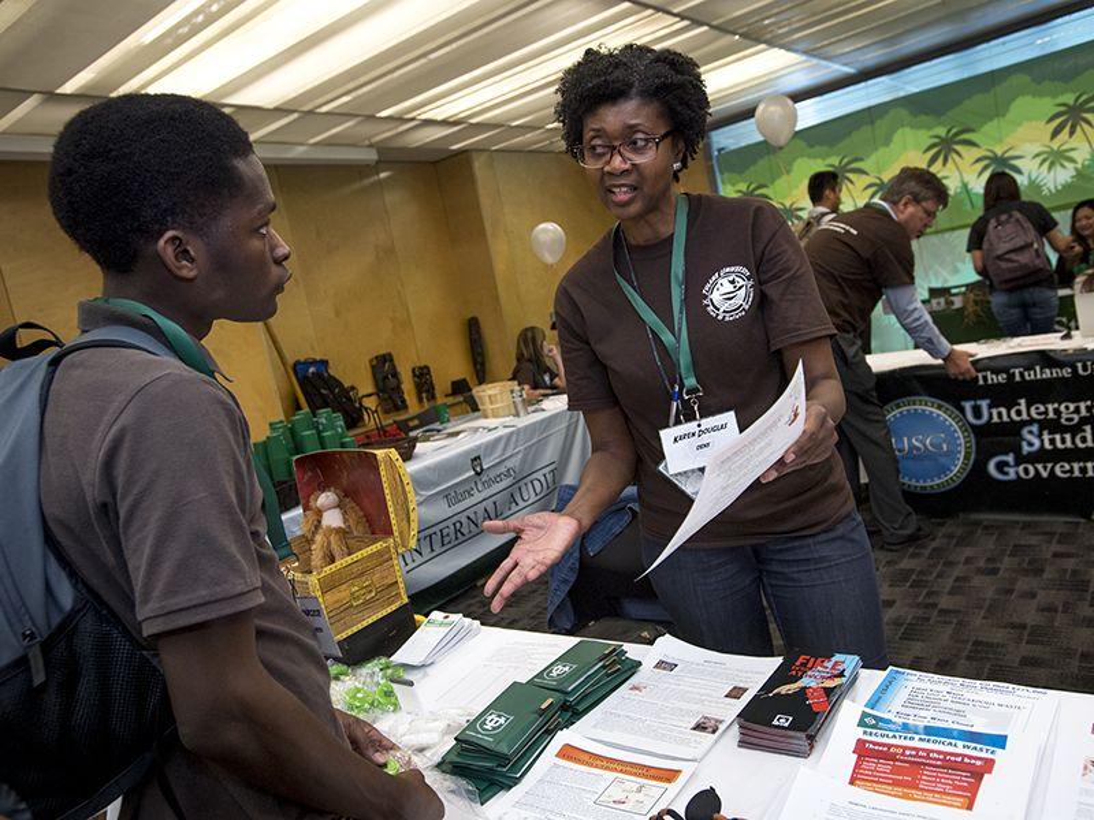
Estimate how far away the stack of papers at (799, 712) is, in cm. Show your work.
Edge pixels: (738, 744), (860, 659)
Actual size ≈ 22.1 cm
Size in pixels = √((860 − 738)² + (744 − 659)²) = 149 px
Focal length ≈ 820 px
Depth = focal length × actual size ÷ size in pixels = 820 × 22.1 ÷ 149 = 121.6 cm
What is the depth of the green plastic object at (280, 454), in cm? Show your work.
Edge pixels: (276, 433), (282, 482)
Actual size ≈ 22.8 cm
Size in pixels = √((282 − 276)² + (482 − 433)²) = 49 px
Depth = focal length × actual size ÷ size in pixels = 820 × 22.8 ÷ 49 = 381.6 cm
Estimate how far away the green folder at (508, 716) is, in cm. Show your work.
Edge pixels: (455, 740), (561, 700)
Actual size ≈ 18.6 cm
Size in pixels = √((561 − 455)² + (740 − 700)²) = 113 px
Depth = focal length × actual size ÷ size in pixels = 820 × 18.6 ÷ 113 = 135.0 cm
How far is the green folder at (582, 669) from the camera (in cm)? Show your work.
Edge pixels: (529, 682), (626, 651)
Actual size ≈ 18.3 cm
Size in pixels = √((626 − 529)² + (682 − 651)²) = 102 px
Depth = focal length × actual size ÷ size in pixels = 820 × 18.3 ÷ 102 = 147.1 cm
